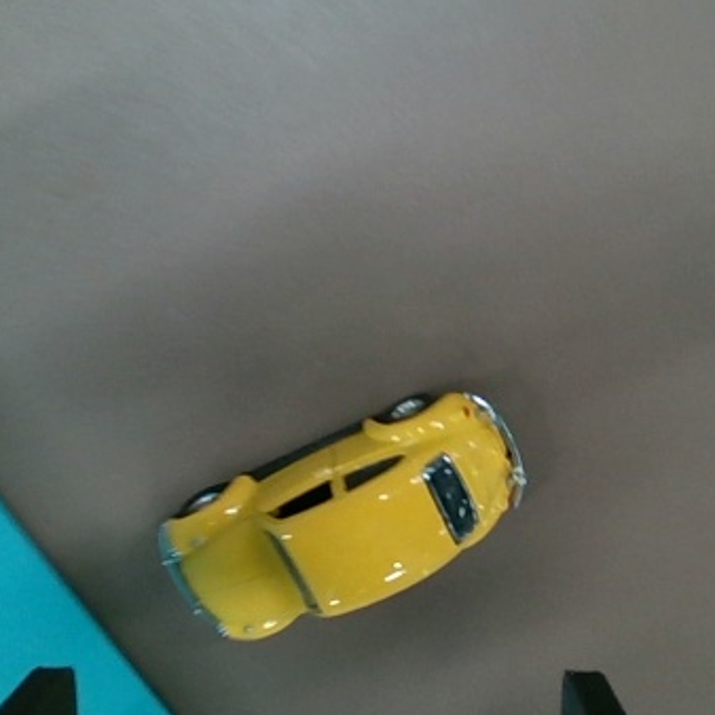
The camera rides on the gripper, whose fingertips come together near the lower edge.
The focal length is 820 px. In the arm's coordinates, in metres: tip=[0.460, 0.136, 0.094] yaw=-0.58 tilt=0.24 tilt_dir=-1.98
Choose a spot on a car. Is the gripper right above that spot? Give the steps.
Car: pixel (343, 525)
Spot straight below the gripper: (327, 530)
Offset right in the image: about 0.005 m
Offset up in the image: about 0.001 m
Image right, in the arm's axes = (cos(yaw), sin(yaw)) = (cos(-0.58), sin(-0.58)) = (0.836, -0.548)
Image up, in the arm's axes = (-sin(yaw), cos(yaw)) = (0.548, 0.836)
Move = offset right * image right + offset up * image up = 0.005 * (0.836, -0.548) + 0.001 * (0.548, 0.836) = (0.005, -0.002) m
Target = tip + move = (0.460, 0.136) + (0.005, -0.002) = (0.465, 0.134) m
Length of the move = sqrt(0.005^2 + (-0.002)^2) = 0.005 m
Lined up (within 0.02 m)? 0.005 < 0.02, so yes
